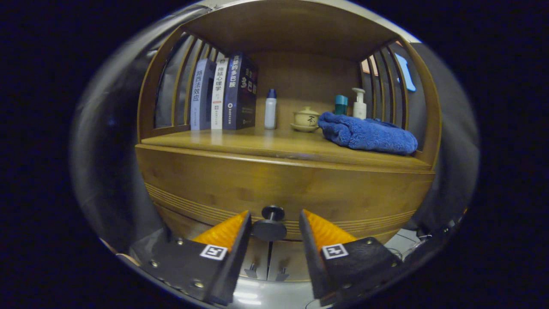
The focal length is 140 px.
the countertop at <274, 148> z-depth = 16 cm
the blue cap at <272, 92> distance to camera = 36 cm
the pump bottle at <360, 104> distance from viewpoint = 35 cm
